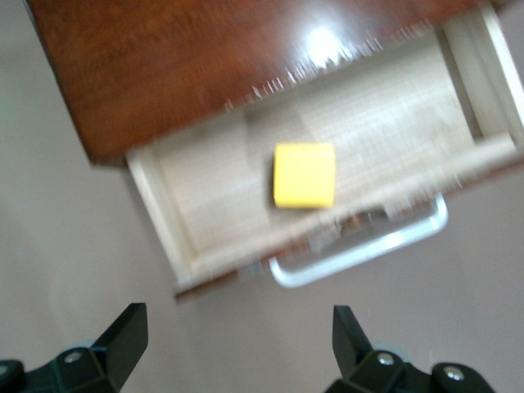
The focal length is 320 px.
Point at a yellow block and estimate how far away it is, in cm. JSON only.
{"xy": [304, 165], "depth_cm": 28.2}
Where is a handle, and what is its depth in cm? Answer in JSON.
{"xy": [406, 232], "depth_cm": 34.2}
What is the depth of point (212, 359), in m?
0.45
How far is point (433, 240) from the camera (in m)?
0.43
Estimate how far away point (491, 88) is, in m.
0.28
